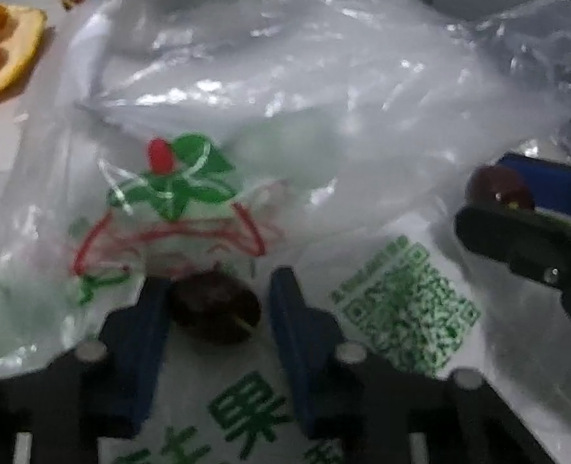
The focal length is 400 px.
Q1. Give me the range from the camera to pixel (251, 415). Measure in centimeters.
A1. I'd say 11.2 cm.

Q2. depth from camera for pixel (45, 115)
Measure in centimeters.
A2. Around 7.8 cm.

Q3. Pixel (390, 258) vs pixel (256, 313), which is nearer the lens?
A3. The nearer one is pixel (256, 313).

